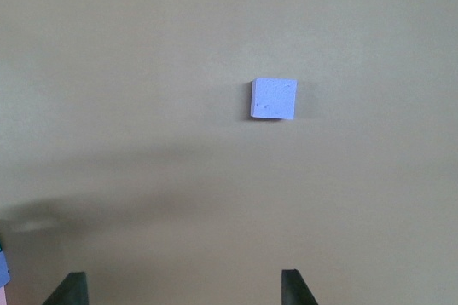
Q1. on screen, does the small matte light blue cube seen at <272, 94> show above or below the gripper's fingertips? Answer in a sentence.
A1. The small matte light blue cube seen at <272, 94> appears above the gripper's fingertips in the camera image.

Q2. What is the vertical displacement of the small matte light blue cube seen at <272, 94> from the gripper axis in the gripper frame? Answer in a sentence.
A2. The gripper's vertical error to the small matte light blue cube seen at <272, 94>, expressed in its own frame, is 0.111 m up.

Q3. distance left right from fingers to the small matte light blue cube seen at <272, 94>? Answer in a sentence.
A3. Measured left/right from the fingertips, the small matte light blue cube seen at <272, 94> sits 0.111 m right.

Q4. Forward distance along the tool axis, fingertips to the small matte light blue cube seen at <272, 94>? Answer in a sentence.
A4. Looking down the gripper's axis, the fingertips are behind the small matte light blue cube seen at <272, 94> by 0.343 m.

